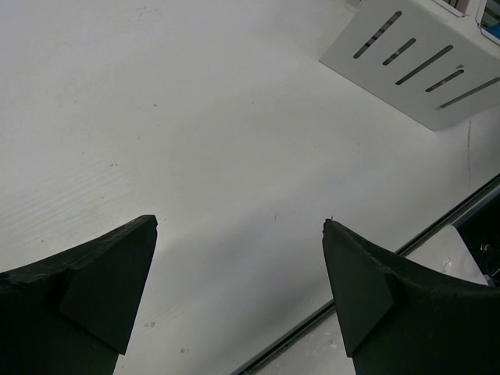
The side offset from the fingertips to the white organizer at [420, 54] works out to 7.2 inches right.
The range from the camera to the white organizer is 12.5 inches.
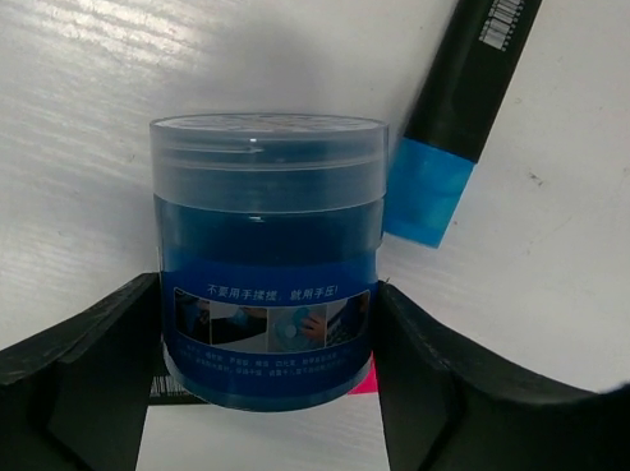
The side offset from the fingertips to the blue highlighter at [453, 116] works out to 2.3 inches right.
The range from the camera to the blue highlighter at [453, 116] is 6.3 inches.
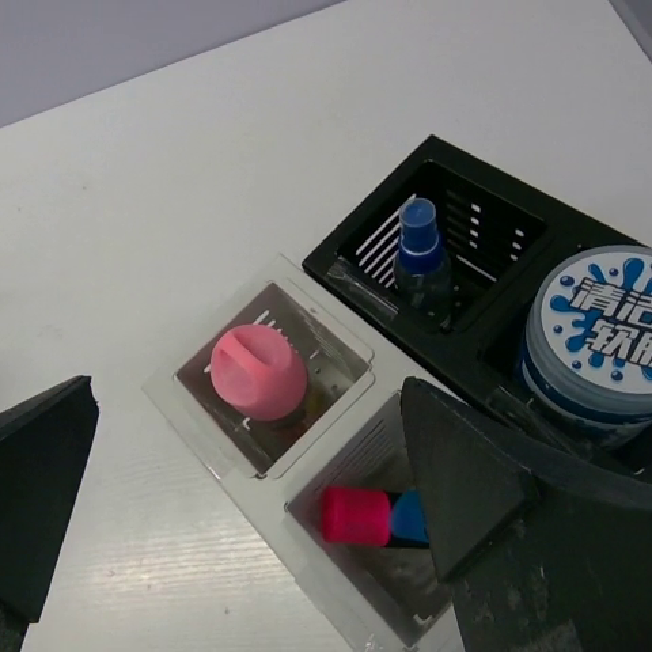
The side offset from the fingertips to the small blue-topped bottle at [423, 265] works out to 3.4 inches right.
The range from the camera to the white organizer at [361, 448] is 10.2 inches.
